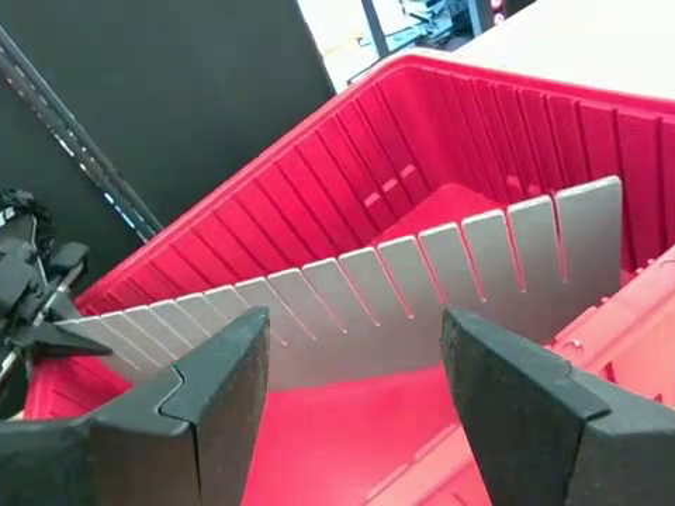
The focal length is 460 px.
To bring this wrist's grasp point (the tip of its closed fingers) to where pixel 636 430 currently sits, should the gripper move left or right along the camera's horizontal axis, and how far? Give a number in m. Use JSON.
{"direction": "right", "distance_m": 0.029}

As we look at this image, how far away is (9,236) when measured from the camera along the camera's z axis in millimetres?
463

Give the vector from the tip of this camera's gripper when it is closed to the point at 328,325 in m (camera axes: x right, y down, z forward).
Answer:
(-0.015, 0.048, 0.312)

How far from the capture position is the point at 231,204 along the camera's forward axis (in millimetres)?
548

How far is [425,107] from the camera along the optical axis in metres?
0.584

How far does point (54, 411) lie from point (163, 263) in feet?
0.626

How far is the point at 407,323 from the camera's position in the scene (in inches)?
16.21

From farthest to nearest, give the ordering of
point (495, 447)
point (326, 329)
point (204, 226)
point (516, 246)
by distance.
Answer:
point (204, 226) → point (326, 329) → point (516, 246) → point (495, 447)

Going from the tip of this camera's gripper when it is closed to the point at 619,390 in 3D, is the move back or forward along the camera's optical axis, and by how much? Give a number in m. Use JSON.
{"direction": "back", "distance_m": 0.041}

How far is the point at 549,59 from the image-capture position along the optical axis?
0.840 metres

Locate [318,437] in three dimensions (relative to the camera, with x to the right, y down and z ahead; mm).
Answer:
(-20, 194, 477)

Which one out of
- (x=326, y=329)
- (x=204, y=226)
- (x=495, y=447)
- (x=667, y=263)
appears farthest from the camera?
(x=204, y=226)

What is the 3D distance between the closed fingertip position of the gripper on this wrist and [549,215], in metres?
0.248

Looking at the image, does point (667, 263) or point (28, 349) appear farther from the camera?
point (28, 349)

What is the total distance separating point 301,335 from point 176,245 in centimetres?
20.7

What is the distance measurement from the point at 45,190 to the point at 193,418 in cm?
89.5

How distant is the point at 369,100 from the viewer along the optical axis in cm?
57.5

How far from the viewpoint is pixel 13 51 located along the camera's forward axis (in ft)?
2.251

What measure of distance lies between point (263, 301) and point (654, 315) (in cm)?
27.9

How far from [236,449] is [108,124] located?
0.869m

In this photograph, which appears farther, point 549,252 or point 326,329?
point 326,329

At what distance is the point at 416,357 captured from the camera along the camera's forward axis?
0.452 m

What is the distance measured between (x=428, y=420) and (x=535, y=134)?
29.2cm

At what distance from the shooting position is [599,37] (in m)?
0.829

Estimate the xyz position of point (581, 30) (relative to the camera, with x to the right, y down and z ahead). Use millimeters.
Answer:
(461, -421, 873)

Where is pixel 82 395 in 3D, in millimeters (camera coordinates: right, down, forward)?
(-271, 151, 471)
